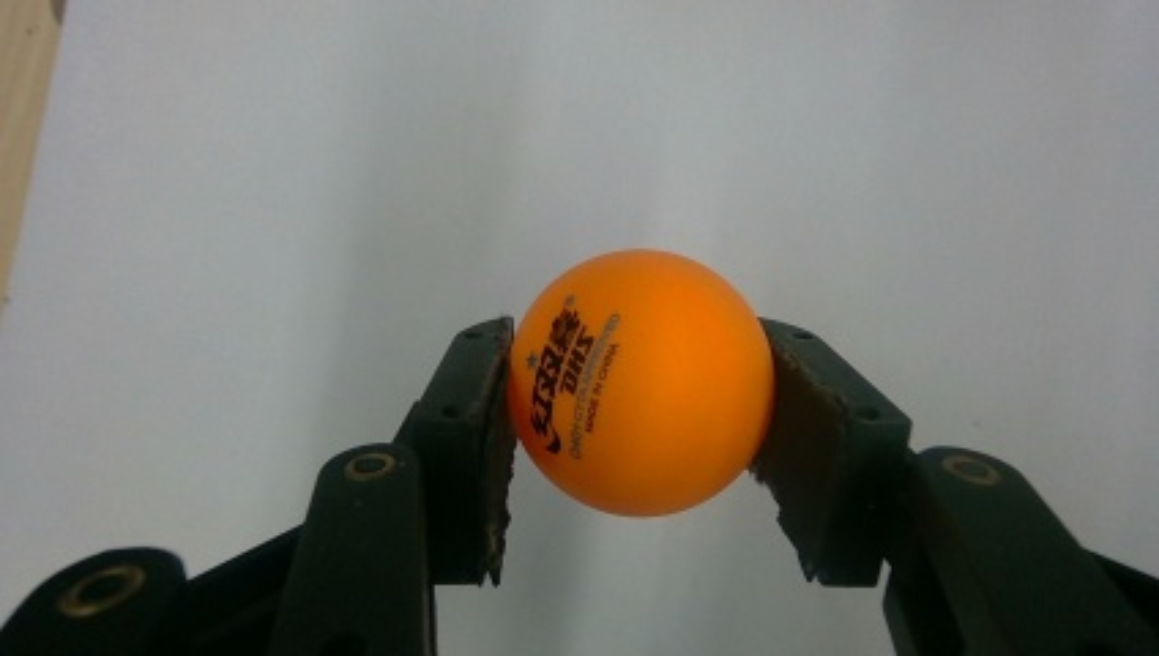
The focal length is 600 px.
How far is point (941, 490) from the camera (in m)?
0.062
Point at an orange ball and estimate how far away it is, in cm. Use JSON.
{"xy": [641, 356], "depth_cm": 7.0}
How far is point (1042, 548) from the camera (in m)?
0.054
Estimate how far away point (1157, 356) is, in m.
0.185
